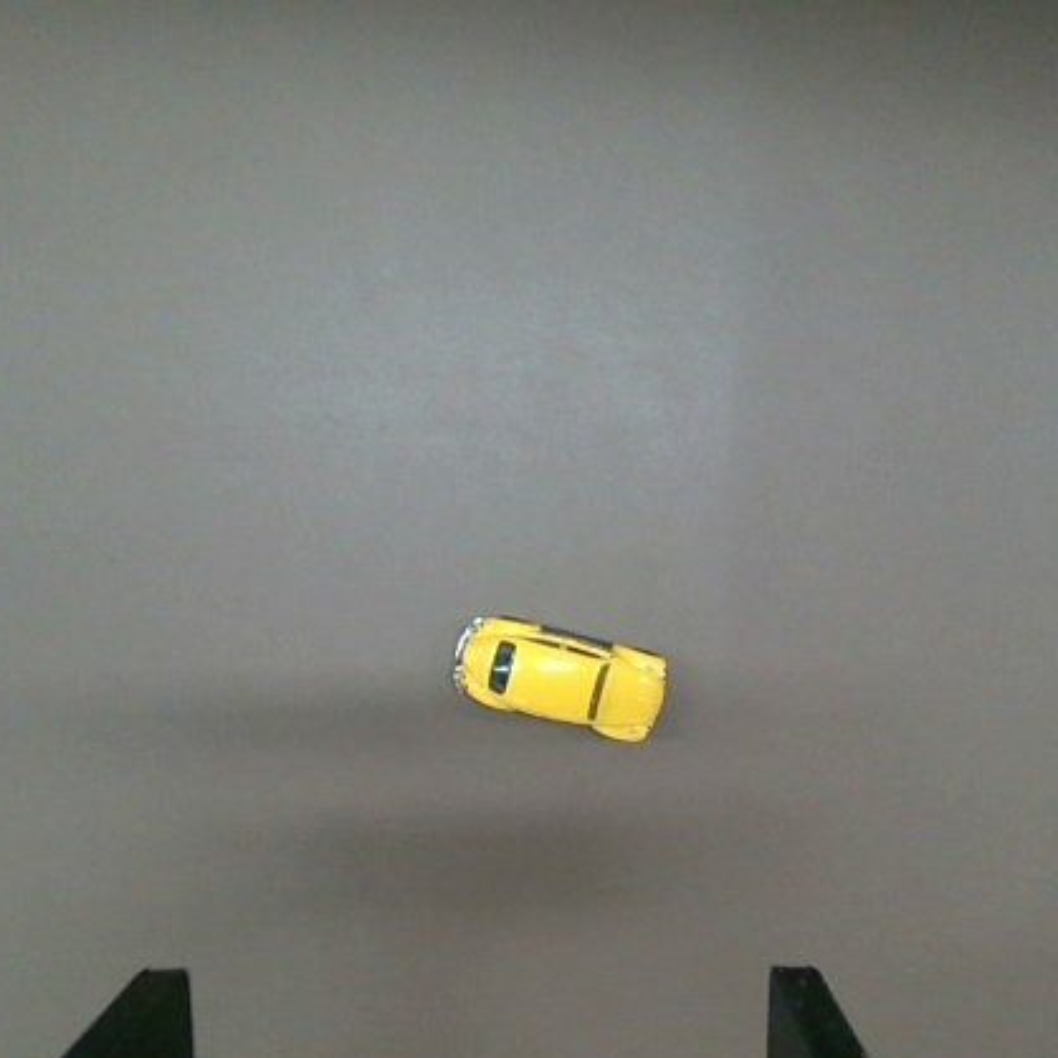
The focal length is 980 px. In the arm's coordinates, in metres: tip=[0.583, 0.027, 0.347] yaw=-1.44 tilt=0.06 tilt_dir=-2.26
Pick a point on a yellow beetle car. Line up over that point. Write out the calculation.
Yellow beetle car: at (512, 664)
Going straight down, the gripper lands at: (496, 657)
Offset right in the image ≈ 0.008 m
Offset up in the image ≈ -0.003 m
Image right, in the arm's axes = (cos(yaw), sin(yaw)) = (cos(-1.44), sin(-1.44)) = (0.130, -0.991)
Image up, in the arm's axes = (-sin(yaw), cos(yaw)) = (0.991, 0.130)
Move = offset right * image right + offset up * image up = 0.008 * (0.130, -0.991) + (-0.003) * (0.991, 0.130) = (-0.002, -0.008) m
Goal = tip + move = (0.583, 0.027) + (-0.002, -0.008) = (0.581, 0.019) m
Distance to move = sqrt((-0.002)^2 + (-0.008)^2) = 0.008 m
Lined up already (within 0.02 m)? 0.008 < 0.02, so yes
